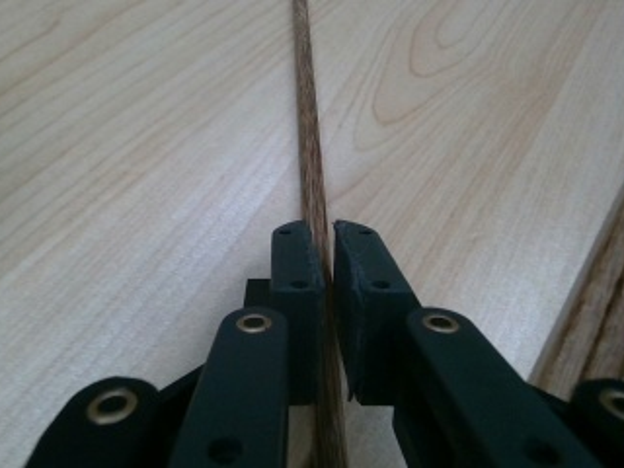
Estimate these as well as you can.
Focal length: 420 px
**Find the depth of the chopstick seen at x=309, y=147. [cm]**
13.7

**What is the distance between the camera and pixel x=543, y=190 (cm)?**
13.9

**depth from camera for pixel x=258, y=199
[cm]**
12.6

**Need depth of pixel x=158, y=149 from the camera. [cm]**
13.1

